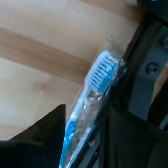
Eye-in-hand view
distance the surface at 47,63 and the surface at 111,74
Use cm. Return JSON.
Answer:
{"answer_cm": 4.9}
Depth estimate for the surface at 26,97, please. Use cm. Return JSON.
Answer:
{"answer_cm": 11.9}
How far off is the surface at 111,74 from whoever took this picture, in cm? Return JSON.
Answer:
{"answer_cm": 11.5}
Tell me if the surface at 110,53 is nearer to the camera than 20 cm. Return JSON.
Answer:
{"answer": true}
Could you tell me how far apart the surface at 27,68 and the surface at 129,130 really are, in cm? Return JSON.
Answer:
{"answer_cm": 8.1}
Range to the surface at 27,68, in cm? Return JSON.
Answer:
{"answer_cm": 11.1}
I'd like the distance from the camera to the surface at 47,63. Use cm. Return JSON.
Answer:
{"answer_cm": 11.4}
